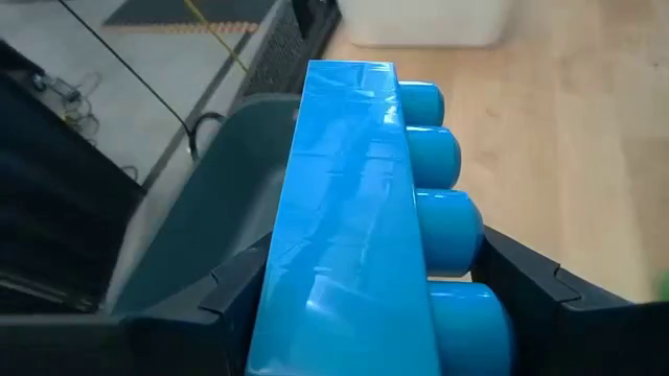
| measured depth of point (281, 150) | 29.7cm |
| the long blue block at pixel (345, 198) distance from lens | 8.8cm |
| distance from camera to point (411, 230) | 8.1cm |
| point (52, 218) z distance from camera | 113.5cm |
